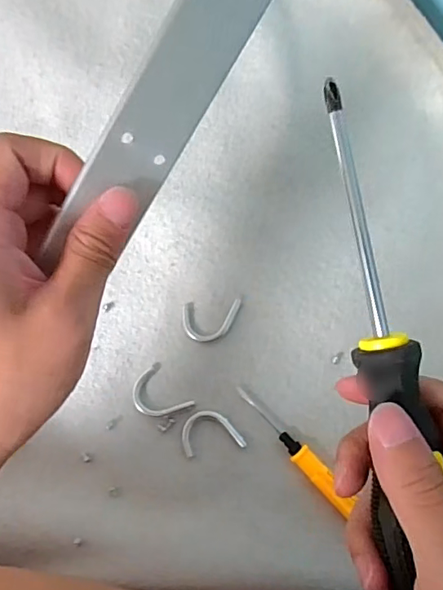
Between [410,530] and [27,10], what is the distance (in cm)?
50.2

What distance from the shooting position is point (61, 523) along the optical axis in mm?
338

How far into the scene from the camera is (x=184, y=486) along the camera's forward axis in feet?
1.148

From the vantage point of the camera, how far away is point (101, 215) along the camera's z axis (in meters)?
0.197

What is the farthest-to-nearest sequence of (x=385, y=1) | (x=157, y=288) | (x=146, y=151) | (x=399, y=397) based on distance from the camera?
(x=385, y=1), (x=157, y=288), (x=146, y=151), (x=399, y=397)

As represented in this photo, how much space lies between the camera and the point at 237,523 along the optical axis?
339 mm

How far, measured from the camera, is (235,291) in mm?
390

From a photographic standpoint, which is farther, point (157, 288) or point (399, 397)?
point (157, 288)

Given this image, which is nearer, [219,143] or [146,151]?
[146,151]

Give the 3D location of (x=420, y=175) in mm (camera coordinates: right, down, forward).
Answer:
(156, -94, 414)

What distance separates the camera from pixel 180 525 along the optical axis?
1.114 feet

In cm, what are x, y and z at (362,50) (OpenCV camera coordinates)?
(11.6, -20.2, 43.6)

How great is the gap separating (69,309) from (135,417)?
0.675 feet

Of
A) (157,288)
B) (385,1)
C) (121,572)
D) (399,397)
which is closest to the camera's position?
(399,397)

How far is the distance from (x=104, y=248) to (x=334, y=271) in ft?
0.784

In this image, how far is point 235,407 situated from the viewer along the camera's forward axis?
367mm

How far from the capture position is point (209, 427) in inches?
14.32

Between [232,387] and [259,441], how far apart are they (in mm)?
42

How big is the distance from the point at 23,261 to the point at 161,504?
9.05 inches

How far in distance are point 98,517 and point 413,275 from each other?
0.291m

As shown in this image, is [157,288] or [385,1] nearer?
[157,288]

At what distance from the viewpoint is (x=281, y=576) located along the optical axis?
0.321 m

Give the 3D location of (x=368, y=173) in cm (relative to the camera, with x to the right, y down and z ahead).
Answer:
(11.7, -9.7, 42.0)
